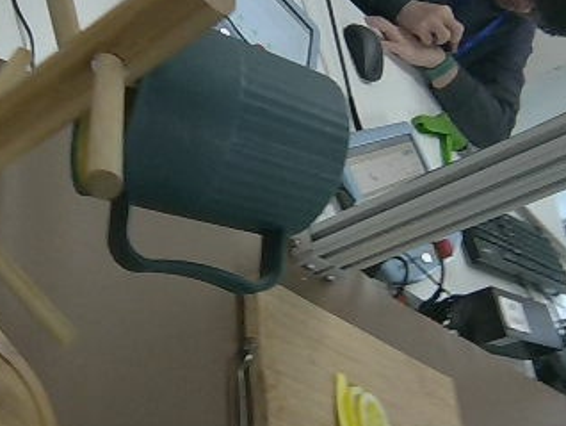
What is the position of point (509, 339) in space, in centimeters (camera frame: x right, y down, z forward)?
(33.5, 18.8, 127.9)

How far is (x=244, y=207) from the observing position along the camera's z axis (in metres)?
0.340

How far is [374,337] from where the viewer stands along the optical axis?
86.0 cm

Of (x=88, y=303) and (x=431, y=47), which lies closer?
(x=88, y=303)

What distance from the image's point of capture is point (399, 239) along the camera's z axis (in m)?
0.763

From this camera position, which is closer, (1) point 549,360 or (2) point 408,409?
(2) point 408,409

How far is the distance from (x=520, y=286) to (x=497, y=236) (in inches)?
3.82

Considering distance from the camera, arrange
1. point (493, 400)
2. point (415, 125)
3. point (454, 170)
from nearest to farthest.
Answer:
point (454, 170), point (493, 400), point (415, 125)

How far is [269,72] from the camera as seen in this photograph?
13.18 inches

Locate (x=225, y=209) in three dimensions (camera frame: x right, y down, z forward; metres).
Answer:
(-0.024, -0.001, 0.338)

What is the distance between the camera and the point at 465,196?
708 mm

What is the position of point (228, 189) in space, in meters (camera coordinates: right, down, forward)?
(-0.022, -0.009, 0.330)

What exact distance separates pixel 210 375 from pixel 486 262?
2.815 feet

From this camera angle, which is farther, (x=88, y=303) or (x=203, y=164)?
(x=88, y=303)

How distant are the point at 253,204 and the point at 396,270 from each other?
0.732m

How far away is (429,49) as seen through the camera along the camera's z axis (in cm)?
155.3

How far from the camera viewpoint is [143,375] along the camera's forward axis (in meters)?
0.582

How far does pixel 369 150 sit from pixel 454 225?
487 millimetres

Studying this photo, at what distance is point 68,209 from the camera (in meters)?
0.582

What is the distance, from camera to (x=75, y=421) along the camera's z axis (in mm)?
519

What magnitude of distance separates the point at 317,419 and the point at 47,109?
46.6 centimetres

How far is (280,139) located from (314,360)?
42.9 cm

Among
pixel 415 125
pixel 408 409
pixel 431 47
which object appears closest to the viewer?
pixel 408 409
